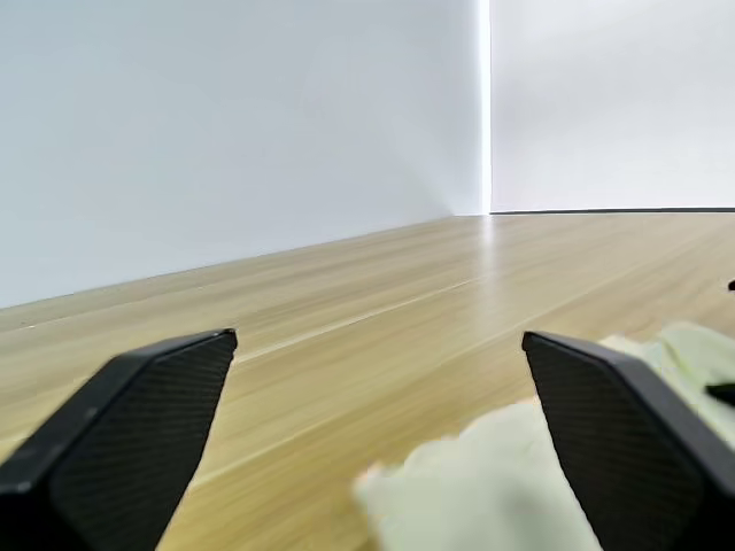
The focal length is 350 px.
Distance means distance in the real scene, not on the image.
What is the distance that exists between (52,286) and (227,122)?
351 mm

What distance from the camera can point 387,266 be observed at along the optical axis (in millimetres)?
457

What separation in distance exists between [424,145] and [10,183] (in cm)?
69.2

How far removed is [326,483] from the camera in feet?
0.493

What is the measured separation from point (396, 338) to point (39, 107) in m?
0.558

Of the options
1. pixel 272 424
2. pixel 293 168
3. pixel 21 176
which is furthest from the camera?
pixel 293 168

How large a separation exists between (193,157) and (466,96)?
601mm

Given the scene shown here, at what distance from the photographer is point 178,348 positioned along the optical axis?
7.2cm

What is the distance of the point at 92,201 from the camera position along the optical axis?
0.494m

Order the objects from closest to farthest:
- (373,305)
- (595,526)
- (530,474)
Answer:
(595,526), (530,474), (373,305)

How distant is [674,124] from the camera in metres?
0.601

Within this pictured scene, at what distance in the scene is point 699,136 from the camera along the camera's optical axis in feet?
1.906

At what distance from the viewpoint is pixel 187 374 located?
75 mm

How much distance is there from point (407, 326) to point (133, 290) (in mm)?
415

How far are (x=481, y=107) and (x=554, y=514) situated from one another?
0.897 m

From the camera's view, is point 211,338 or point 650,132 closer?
point 211,338

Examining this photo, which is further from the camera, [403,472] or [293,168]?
[293,168]

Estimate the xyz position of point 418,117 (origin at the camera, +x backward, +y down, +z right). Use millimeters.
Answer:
(-737, -387, 94)

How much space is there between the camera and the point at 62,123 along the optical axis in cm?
45.7

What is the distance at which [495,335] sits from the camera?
0.251 metres

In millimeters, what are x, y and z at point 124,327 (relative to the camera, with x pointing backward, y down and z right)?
(-356, 28, -255)

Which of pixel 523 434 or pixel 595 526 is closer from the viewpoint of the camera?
pixel 595 526

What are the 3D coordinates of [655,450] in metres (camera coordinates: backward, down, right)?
(-0.053, 0.023, 0.043)
